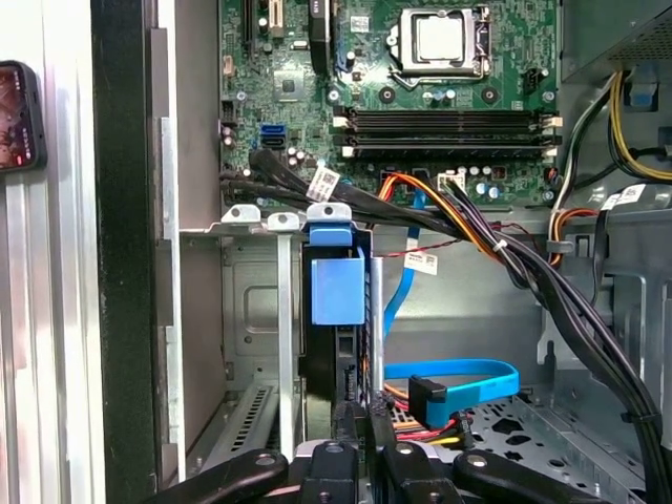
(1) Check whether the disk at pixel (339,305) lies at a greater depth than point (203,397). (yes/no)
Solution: No.
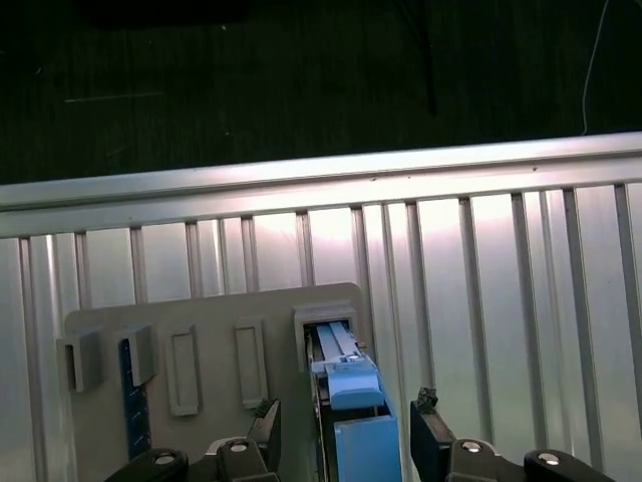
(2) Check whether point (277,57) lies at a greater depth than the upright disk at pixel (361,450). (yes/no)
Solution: Yes.
